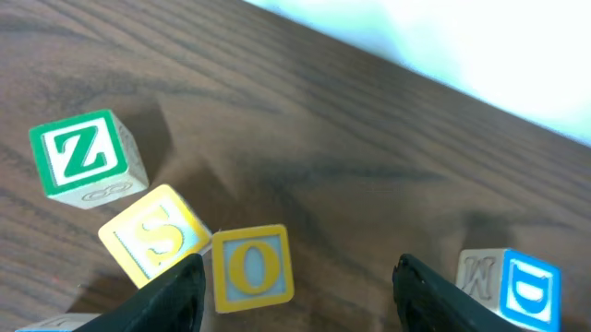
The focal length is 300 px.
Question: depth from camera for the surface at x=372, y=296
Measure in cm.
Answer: It's 15 centimeters away.

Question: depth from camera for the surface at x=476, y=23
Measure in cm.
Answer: It's 16 centimeters away.

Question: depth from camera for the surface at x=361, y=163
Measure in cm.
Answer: It's 17 centimeters away.

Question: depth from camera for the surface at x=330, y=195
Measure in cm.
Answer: It's 16 centimeters away.

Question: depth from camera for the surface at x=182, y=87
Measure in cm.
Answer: It's 16 centimeters away.

